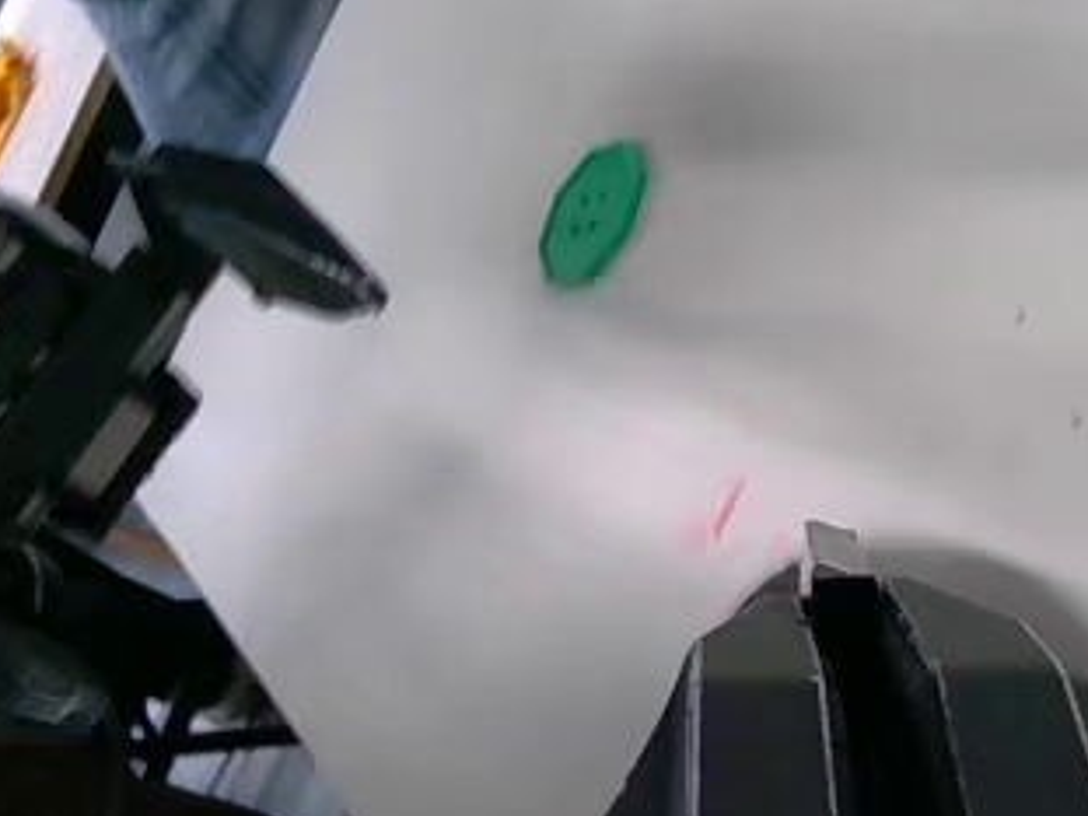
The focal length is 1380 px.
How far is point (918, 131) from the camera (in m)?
0.309
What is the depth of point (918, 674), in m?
0.079
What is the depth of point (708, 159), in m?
0.373
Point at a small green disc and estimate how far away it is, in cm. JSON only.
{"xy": [599, 215], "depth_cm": 40.1}
